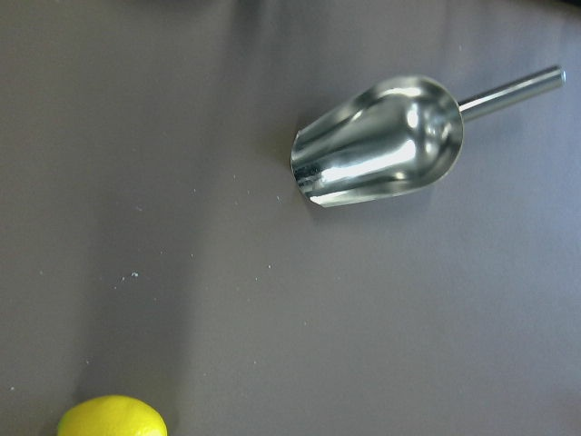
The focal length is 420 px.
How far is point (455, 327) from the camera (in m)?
0.40
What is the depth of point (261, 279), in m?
0.38
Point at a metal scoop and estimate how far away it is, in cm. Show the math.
Location: (390, 141)
Endpoints: (401, 76), (452, 166)
Size in the image = √((452 - 401)² + (166 - 76)²) = 103 px
Physical size ≈ 9.0 cm
Depth = focal length · physical size / size in the image = 420 · 9.0 / 103 = 36.7 cm
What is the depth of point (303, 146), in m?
0.37
